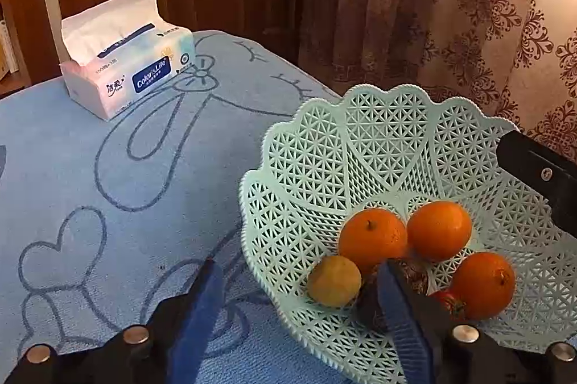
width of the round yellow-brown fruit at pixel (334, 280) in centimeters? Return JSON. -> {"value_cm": 2.5}
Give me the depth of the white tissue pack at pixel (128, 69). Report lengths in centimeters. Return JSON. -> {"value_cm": 29.1}
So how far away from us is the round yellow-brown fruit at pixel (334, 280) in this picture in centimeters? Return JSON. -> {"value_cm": 15.6}
